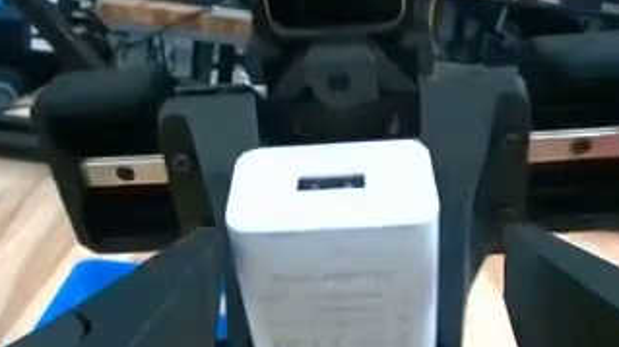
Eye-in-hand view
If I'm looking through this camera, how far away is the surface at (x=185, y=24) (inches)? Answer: Its depth is about 60.7 inches.
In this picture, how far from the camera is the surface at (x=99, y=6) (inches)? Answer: Close to 60.1 inches.
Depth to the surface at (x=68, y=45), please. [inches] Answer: Roughly 22.3 inches from the viewpoint.
